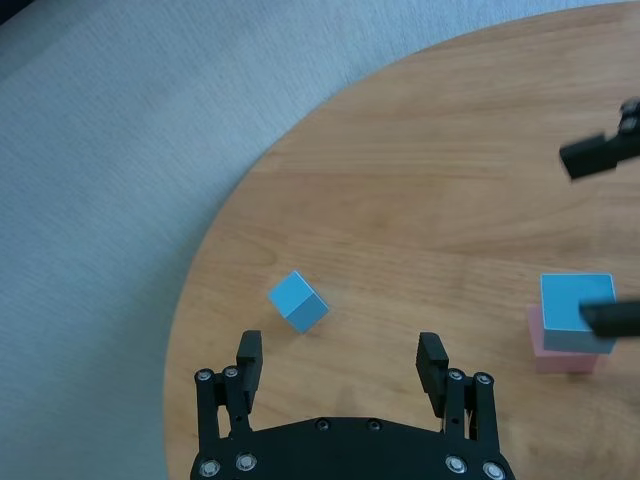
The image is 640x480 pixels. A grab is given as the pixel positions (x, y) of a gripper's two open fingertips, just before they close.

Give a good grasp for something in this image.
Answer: [[278, 329], [326, 285]]

